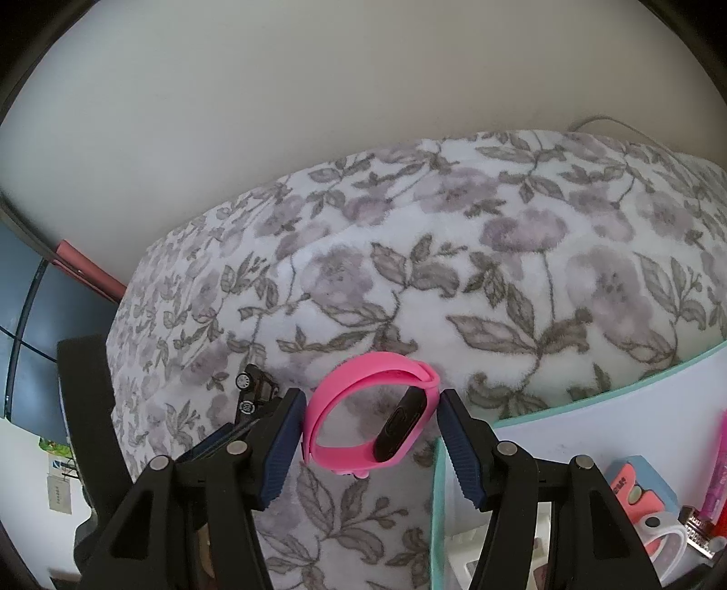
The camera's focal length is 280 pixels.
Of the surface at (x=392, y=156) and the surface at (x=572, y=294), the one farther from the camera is the surface at (x=392, y=156).
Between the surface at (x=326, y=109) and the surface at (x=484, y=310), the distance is 31.1 centimetres.
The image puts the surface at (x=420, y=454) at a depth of 15.0 centimetres.
